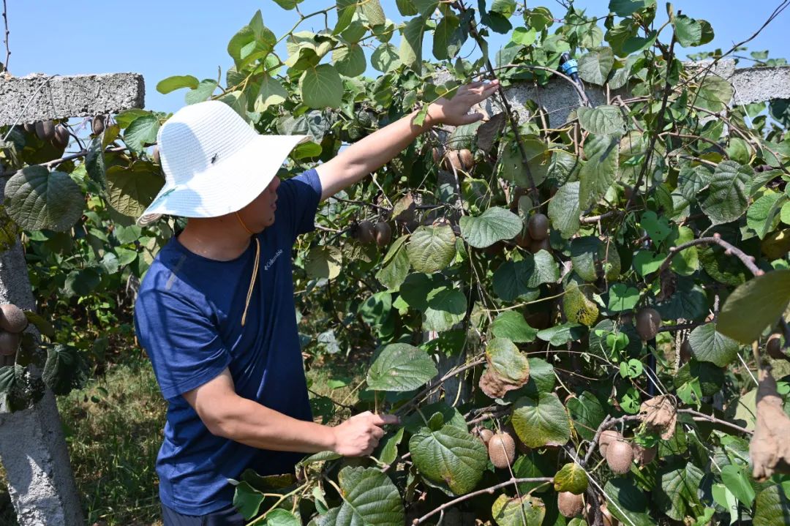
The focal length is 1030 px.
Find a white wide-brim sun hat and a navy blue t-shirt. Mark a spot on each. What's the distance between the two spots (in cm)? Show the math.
White wide-brim sun hat: at (213, 162), depth ≈ 203.1 cm
Navy blue t-shirt: at (217, 343), depth ≈ 199.2 cm
Difference across the image ≈ 35.4 cm
Depth difference = 203.1 − 199.2 = 3.9 cm
Total distance = √(difference across the image² + depth difference²) = √(35.4² + 3.9²) = 35.6 cm
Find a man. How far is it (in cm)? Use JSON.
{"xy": [245, 303], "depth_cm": 208.8}
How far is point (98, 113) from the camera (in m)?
2.65
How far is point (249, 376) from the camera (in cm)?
211.0
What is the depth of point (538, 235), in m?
2.17
